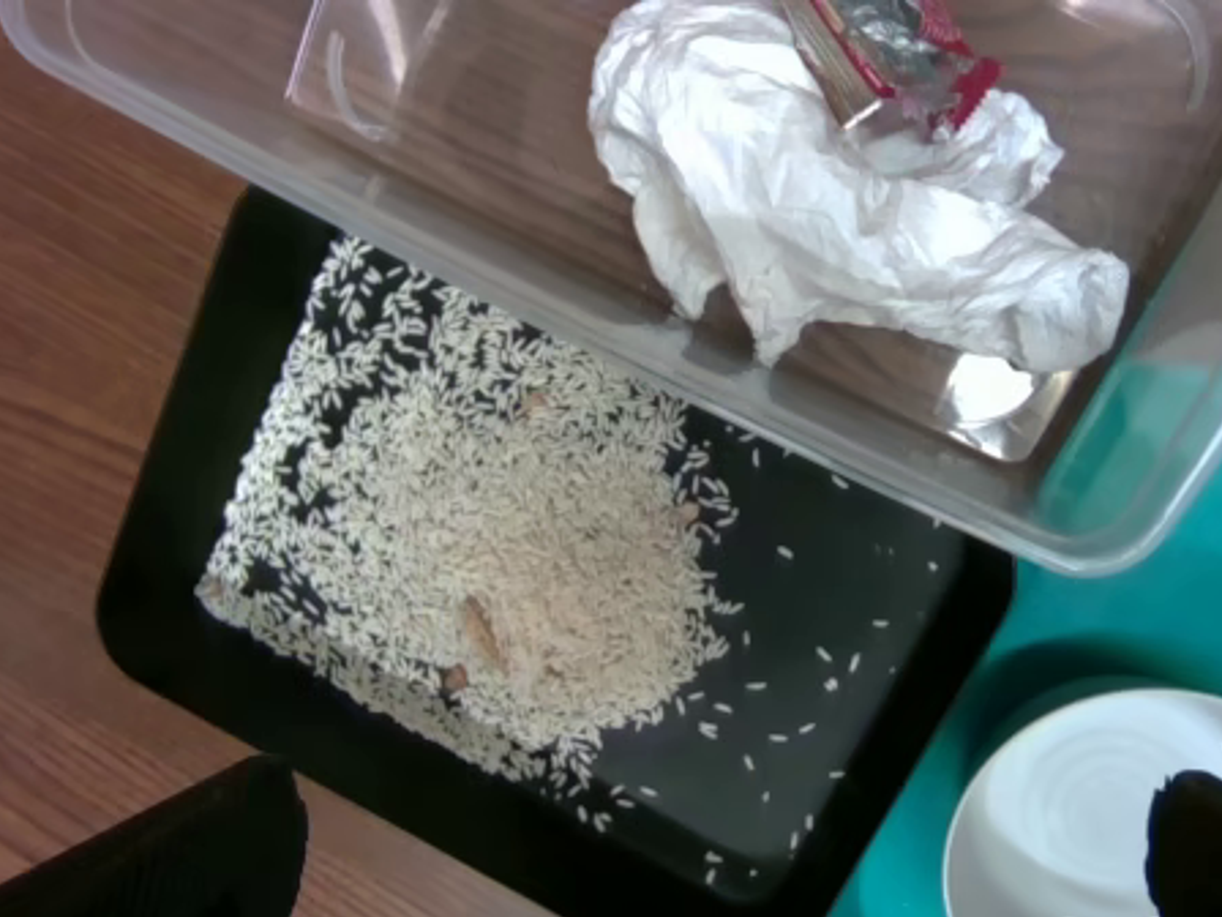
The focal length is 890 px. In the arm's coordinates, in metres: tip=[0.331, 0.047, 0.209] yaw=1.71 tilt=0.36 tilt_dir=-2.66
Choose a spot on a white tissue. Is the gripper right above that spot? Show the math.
White tissue: at (876, 233)
Spot straight below the gripper: (806, 517)
Error right in the image ~ 0.019 m
Error up in the image ~ 0.087 m
Image right, in the arm's axes = (cos(yaw), sin(yaw)) = (cos(1.71), sin(1.71)) = (-0.139, 0.990)
Image up, in the arm's axes = (-sin(yaw), cos(yaw)) = (-0.990, -0.139)
Move = error right * image right + error up * image up = 0.019 * (-0.139, 0.990) + 0.087 * (-0.990, -0.139) = (-0.089, 0.007) m
Target = tip + move = (0.331, 0.047) + (-0.089, 0.007) = (0.242, 0.054) m
Distance to move = sqrt((-0.089)**2 + 0.007**2) = 0.089 m
Lined up (within 0.02 m)? 0.089 >= 0.02, so no
